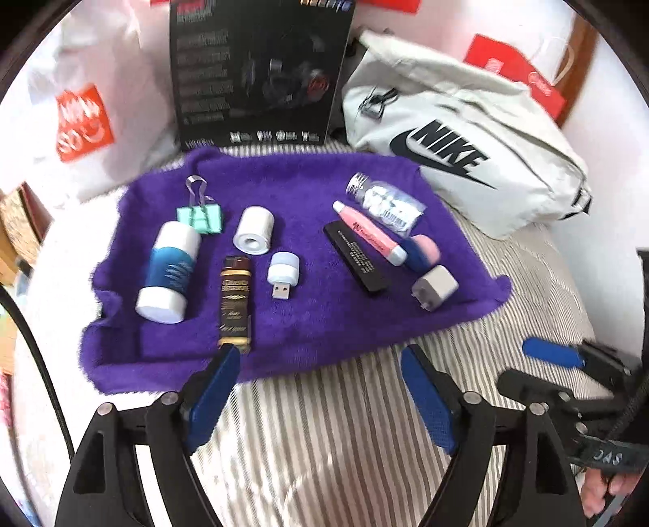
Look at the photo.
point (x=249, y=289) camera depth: 19 cm
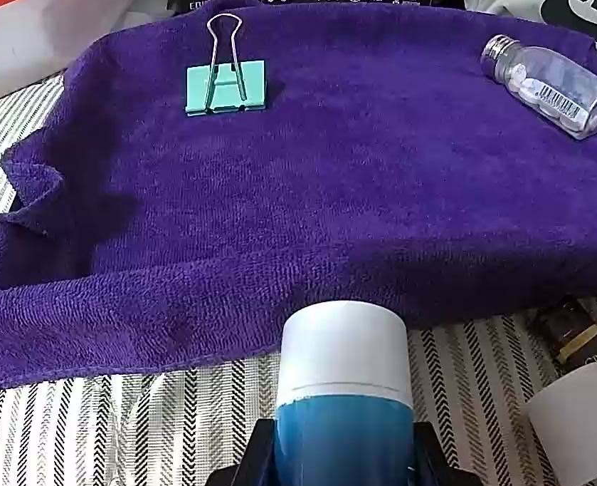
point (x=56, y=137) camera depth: 17 cm
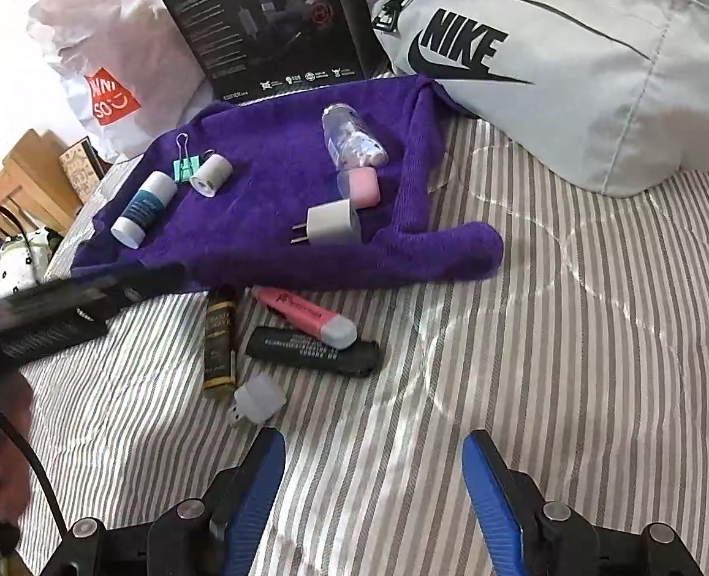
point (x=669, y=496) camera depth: 11 cm
